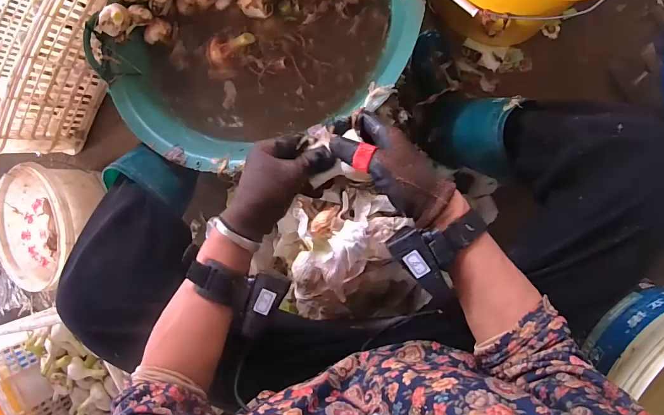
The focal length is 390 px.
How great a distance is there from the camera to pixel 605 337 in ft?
1.60

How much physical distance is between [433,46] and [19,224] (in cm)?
93.1

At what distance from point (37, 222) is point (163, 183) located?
488 millimetres

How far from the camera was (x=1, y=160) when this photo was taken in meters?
0.90

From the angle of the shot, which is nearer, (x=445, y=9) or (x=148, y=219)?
(x=148, y=219)

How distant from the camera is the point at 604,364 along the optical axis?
1.457ft

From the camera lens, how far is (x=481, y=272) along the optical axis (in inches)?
13.58

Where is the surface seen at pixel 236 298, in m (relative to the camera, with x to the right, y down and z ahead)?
(-0.092, 0.090, 0.368)

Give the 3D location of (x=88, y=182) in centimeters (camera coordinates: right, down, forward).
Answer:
(-48.4, -3.9, 67.1)

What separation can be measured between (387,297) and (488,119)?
30.7 cm

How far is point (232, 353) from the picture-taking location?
0.39 m

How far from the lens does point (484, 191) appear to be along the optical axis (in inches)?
25.86

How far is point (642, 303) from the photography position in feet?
1.52

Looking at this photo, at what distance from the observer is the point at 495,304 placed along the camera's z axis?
33.8cm

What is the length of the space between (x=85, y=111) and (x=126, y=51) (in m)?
0.24

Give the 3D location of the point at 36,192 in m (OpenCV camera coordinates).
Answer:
(-0.672, -0.016, 0.706)

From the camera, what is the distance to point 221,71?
0.62 meters

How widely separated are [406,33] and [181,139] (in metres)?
0.38

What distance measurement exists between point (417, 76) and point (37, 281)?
860mm
